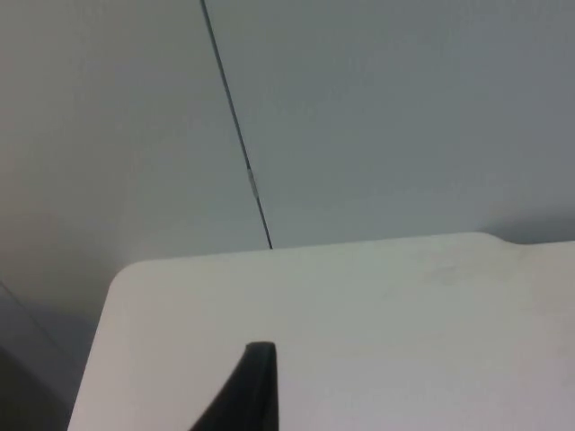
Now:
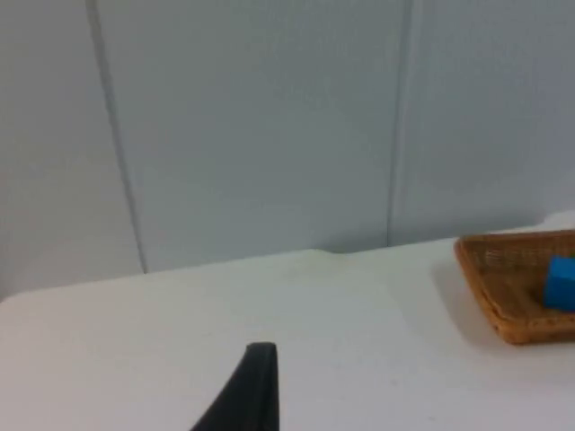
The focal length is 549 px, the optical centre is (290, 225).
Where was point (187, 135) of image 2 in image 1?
[333, 109]
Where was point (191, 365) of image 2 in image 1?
[325, 408]
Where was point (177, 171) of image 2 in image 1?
[317, 151]
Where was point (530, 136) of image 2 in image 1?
out of view
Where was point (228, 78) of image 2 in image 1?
[398, 37]
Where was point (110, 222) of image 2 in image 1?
[235, 201]
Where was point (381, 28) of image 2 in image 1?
out of view
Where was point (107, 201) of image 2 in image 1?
[232, 181]
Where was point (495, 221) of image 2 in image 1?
out of view
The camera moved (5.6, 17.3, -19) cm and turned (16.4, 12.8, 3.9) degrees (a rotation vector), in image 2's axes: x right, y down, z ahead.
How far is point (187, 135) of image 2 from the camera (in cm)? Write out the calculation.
In image 1: (333, 109)
Lens distortion: small
With the camera's turn undone = (333, 109) rotated by (-16.4, -12.8, -3.9) degrees = (207, 270)
Parallax in y = 270 - 135 = 135 px
Pixels from centre = 270 - 225 = 45 px
Depth = (focal length · move down - pixels from centre · move ahead) / parallax = (549 · 17.3 - 45 · (-19)) / 135 = (9497.7 - (-855)) / 135 = 10352.7 / 135 = 76.7 cm
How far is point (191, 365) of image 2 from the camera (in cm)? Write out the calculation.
In image 1: (325, 408)
Lens distortion: small
With the camera's turn undone = (325, 408) rotated by (-16.4, -12.8, -3.9) degrees = (217, 611)
Parallax in y = 611 - 365 = 246 px
Pixels from centre = 611 - 225 = 386 px
Depth = (focal length · move down - pixels from centre · move ahead) / parallax = (549 · 17.3 - 386 · (-19)) / 246 = (9497.7 - (-7334)) / 246 = 16831.7 / 246 = 68.4 cm
